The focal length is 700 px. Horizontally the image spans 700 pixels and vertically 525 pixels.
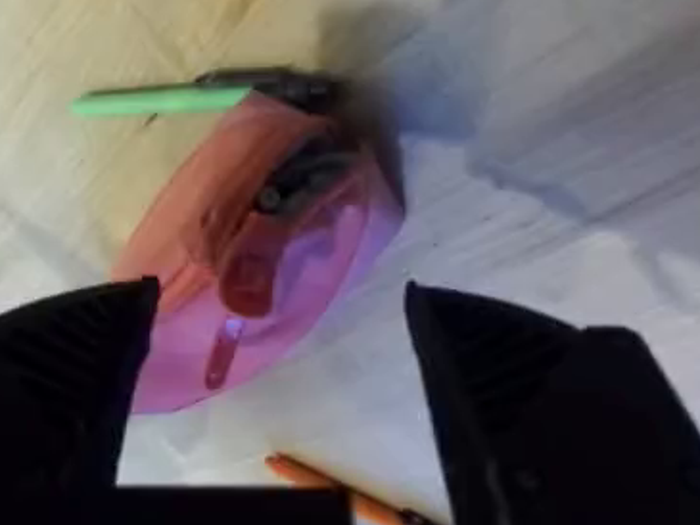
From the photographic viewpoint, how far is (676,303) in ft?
0.828

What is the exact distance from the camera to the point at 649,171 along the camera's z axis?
0.758ft

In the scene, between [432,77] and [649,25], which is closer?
[649,25]

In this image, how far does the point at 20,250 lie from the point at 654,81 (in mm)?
373

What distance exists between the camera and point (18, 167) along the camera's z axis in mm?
385

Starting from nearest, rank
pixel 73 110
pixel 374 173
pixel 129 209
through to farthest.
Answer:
1. pixel 374 173
2. pixel 73 110
3. pixel 129 209

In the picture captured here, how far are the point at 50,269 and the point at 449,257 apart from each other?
0.268 m

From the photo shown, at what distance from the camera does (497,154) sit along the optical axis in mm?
250

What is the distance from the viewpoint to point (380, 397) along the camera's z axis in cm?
34.8

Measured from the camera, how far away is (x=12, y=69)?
1.122 ft

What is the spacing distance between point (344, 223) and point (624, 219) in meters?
0.092

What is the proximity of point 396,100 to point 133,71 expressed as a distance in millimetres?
127

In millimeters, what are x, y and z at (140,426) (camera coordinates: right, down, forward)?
(-145, 114, 478)

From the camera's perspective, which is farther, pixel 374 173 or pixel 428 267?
pixel 428 267

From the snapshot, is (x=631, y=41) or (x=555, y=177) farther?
(x=555, y=177)

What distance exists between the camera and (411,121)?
0.258 metres

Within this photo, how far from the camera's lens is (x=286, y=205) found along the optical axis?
223mm

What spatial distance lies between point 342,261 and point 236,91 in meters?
0.080

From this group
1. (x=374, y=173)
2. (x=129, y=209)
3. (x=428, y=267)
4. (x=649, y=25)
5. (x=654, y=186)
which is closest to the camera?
(x=649, y=25)

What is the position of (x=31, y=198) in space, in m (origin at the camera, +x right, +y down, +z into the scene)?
(-0.187, -0.038, 0.395)

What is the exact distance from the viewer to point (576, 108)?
23.0 centimetres

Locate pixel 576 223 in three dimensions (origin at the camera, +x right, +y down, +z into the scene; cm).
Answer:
(7.7, -1.4, 25.1)

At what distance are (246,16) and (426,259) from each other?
0.392 feet
